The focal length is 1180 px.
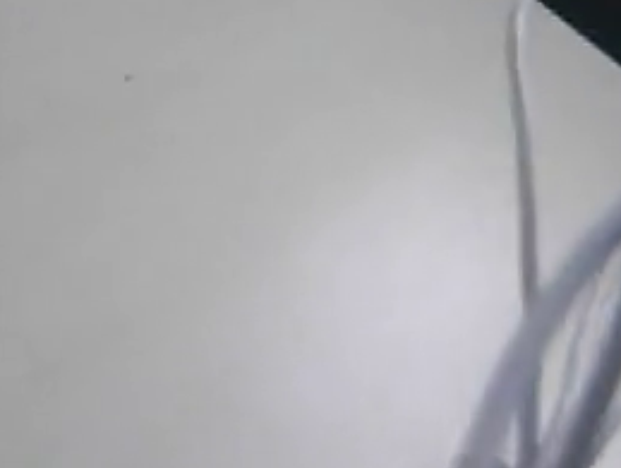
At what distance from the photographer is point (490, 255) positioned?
0.566m

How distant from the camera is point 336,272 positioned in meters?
0.508

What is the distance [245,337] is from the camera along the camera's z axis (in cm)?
45.8

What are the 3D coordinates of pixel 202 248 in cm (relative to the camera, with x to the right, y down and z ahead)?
(-4.2, 0.6, 48.2)

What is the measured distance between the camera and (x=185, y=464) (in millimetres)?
405

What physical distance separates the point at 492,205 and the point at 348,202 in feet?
0.304

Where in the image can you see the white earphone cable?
(571,325)

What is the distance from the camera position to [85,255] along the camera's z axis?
1.482 feet

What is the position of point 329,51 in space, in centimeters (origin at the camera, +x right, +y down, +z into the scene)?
(1.0, -9.6, 62.7)

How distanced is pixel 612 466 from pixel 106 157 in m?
0.249

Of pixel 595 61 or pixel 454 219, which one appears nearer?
pixel 454 219

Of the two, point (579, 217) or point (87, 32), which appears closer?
point (87, 32)

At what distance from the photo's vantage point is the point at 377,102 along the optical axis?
24.26 inches

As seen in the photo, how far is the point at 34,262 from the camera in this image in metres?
0.439

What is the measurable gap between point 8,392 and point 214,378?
2.87 inches

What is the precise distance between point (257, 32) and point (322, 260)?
155 mm

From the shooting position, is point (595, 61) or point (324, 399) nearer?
point (324, 399)

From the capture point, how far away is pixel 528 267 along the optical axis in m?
0.561
